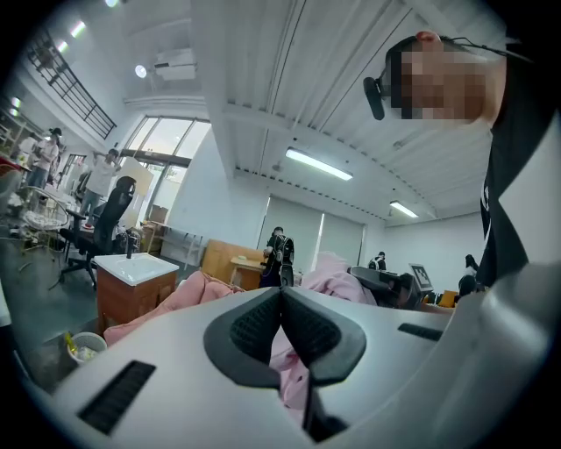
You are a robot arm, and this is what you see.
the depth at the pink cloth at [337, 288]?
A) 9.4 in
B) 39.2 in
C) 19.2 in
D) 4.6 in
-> A
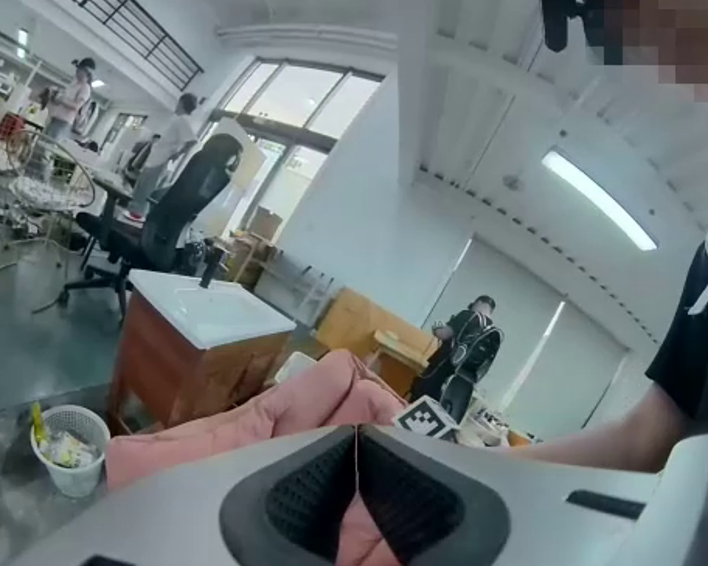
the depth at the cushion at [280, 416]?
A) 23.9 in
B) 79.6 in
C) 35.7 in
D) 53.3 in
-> A
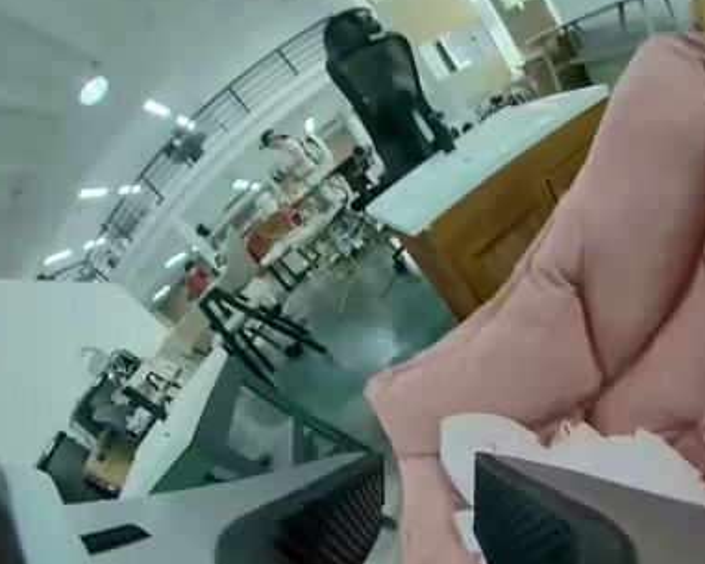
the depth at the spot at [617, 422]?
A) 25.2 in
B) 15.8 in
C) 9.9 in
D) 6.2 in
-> C
